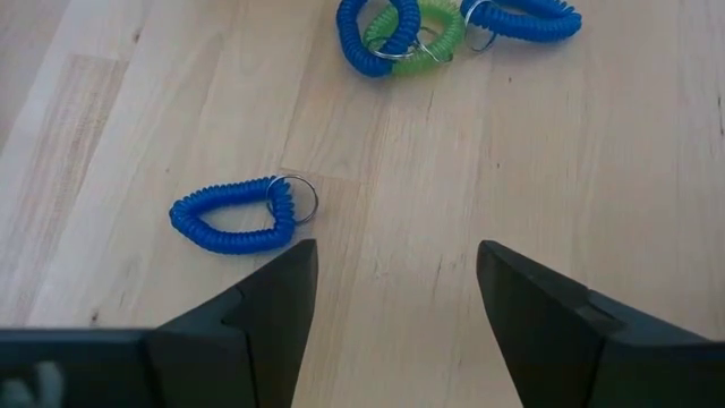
Q1. teleop check: sideways distance from claw to the blue keychain at (231, 218), in inches?
A1. left by 2.8 inches

Q2. Still short of the blue keychain at (231, 218) after the jaws advance 1 inch straight ahead? True or false?
A2. true

